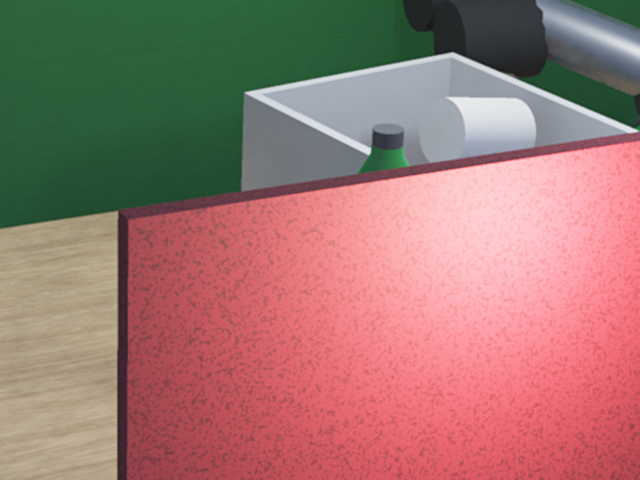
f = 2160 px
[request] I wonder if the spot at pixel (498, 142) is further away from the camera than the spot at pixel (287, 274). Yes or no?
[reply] yes
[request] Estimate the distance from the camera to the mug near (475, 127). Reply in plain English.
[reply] The distance between the lens and the mug near (475, 127) is 2.34 m.
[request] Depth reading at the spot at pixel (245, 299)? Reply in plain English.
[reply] The image puts the spot at pixel (245, 299) at a depth of 1.63 m.
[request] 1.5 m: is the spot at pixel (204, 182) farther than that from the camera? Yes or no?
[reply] yes
